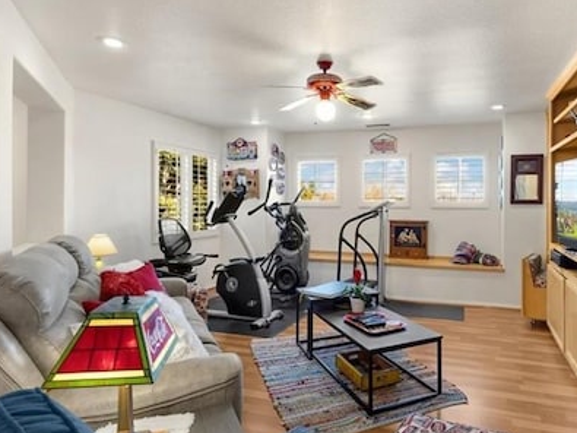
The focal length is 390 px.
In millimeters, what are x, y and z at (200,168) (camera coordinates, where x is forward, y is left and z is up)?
(6059, 1218, 696)

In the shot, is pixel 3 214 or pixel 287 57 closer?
pixel 3 214

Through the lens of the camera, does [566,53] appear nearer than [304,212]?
Yes

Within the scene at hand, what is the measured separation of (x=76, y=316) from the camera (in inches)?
89.5

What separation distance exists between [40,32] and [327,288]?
277 centimetres

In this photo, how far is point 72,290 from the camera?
106 inches

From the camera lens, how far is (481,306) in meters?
4.77

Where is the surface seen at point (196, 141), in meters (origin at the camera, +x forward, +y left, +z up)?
(5.97, 1.26, 1.08)

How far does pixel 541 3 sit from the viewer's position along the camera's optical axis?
2000 mm

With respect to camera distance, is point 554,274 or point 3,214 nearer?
point 3,214

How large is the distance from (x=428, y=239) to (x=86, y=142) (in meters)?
4.40

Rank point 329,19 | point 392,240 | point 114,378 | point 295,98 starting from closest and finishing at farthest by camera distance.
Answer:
1. point 114,378
2. point 329,19
3. point 295,98
4. point 392,240

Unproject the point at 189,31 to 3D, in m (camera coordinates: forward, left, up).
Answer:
(2.72, 0.62, 1.21)

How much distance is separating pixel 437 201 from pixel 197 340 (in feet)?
13.9

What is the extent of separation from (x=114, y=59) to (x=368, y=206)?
3.90m

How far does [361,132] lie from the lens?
6079mm

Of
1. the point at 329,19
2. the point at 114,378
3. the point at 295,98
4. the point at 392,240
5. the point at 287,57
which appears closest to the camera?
the point at 114,378

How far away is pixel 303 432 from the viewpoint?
1253mm

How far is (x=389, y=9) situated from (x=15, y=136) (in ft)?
12.6

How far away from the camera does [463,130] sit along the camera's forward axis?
5367 millimetres

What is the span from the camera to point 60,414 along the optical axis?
841 mm

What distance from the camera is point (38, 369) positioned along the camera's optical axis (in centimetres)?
172

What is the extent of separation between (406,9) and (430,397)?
2.48 m
